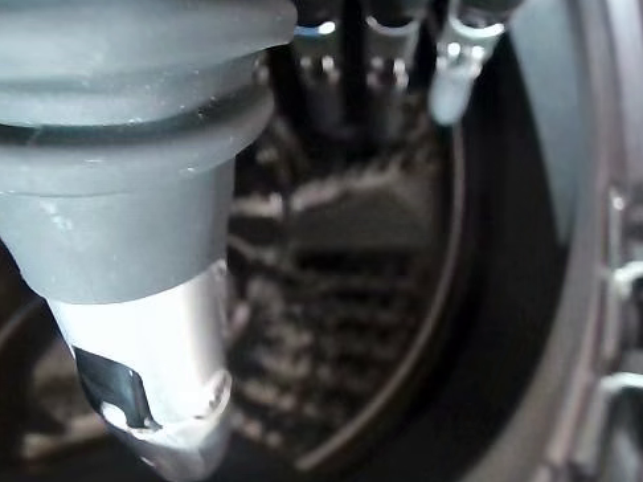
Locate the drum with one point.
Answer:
[347,277]

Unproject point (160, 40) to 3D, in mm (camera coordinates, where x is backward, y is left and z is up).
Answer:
(-38, 15, 18)

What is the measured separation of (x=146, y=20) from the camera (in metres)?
0.04

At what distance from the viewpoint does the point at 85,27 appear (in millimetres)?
35

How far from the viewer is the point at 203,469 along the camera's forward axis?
0.255 feet

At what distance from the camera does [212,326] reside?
0.212 feet

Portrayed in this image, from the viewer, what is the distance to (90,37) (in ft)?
0.12

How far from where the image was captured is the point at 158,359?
0.06 metres

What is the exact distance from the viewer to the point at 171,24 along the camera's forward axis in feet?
0.12

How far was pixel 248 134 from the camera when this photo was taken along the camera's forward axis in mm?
53

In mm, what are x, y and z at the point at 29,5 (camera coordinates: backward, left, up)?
(-35, 24, 20)
